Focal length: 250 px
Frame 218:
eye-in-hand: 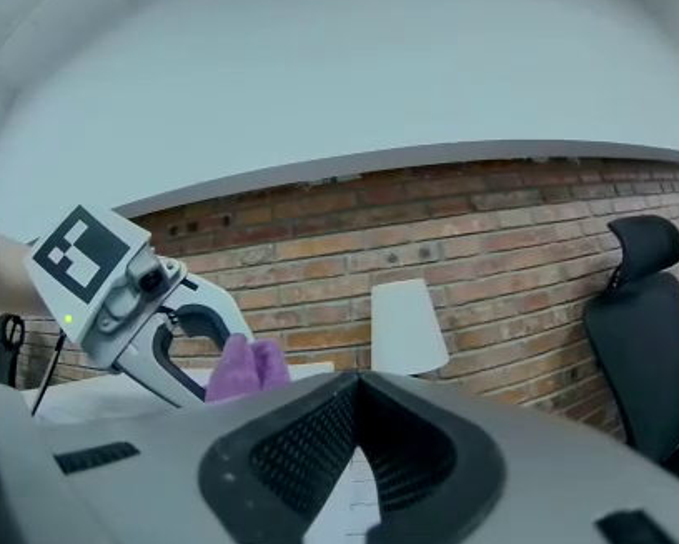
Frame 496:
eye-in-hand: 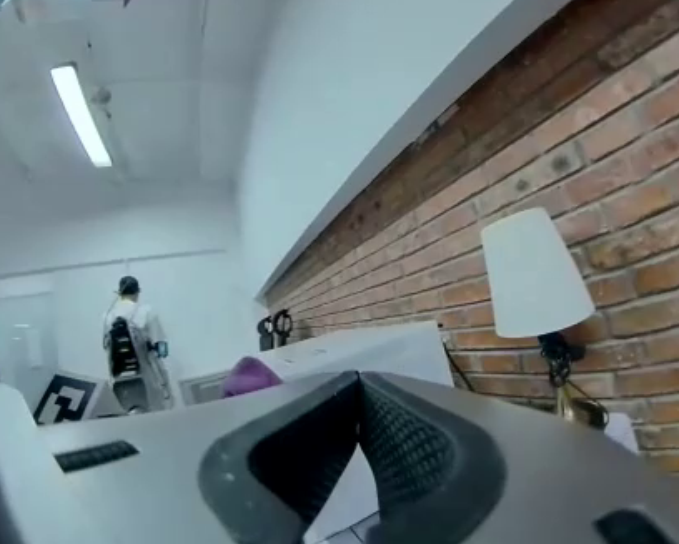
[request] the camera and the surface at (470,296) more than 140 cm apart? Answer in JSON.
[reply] {"result": false}
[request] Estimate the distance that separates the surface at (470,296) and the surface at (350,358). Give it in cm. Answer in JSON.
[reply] {"result_cm": 37.6}
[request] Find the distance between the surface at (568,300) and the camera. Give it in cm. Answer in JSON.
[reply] {"result_cm": 26.1}
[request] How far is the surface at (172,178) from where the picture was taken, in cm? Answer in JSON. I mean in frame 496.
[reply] {"result_cm": 281.4}
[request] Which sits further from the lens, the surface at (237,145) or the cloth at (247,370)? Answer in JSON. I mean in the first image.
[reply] {"result": "surface at (237,145)"}
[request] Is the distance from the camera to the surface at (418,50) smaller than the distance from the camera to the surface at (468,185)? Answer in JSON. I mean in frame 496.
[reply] {"result": true}
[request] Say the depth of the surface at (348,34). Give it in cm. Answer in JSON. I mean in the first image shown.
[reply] {"result_cm": 57.6}
